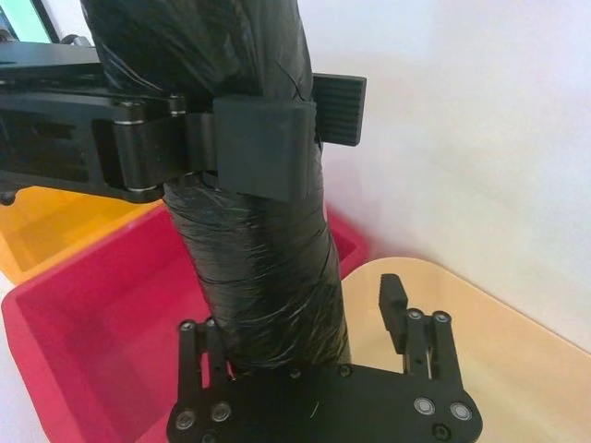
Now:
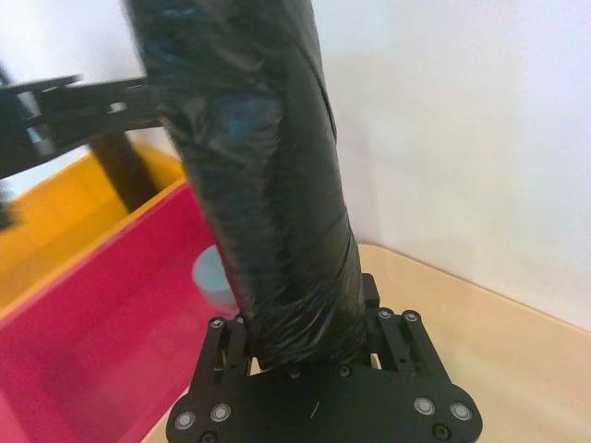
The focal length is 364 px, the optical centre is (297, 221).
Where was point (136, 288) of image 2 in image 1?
[169, 261]
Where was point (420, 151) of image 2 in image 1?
[521, 182]
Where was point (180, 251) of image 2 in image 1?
hidden
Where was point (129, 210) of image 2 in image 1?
hidden
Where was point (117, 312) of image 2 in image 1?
[148, 282]
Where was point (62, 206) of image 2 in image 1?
hidden
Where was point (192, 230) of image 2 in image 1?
hidden
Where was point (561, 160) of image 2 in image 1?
out of view
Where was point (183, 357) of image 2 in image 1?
hidden
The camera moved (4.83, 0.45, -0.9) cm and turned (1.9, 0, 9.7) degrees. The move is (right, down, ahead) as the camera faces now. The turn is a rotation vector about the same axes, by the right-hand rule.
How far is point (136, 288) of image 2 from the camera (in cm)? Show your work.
In image 1: (169, 261)
Lens distortion: small
Corrected for the turn = (169, 261) rotated by (-1.9, 0, -9.7) degrees = (178, 294)
Parallax in x = 178 − 136 = 42 px
Pixels from centre = 178 − 297 = -119 px
Depth = (focal length × move right − pixels from centre × move ahead) / parallax = (364 × 4.83 − (-119) × (-0.9)) / 42 = (1758.12 − 107.1) / 42 = 1651.02 / 42 = 39.3 cm
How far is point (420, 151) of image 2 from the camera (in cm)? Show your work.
In image 1: (521, 182)
Lens distortion: small
Corrected for the turn = (521, 182) rotated by (-1.9, 0, -9.7) degrees = (511, 157)
Parallax in x = 511 − 420 = 91 px
Pixels from centre = 511 − 297 = 214 px
Depth = (focal length × move right − pixels from centre × move ahead) / parallax = (364 × 4.83 − 214 × (-0.9)) / 91 = (1758.12 − (-192.6)) / 91 = 1950.72 / 91 = 21.4 cm
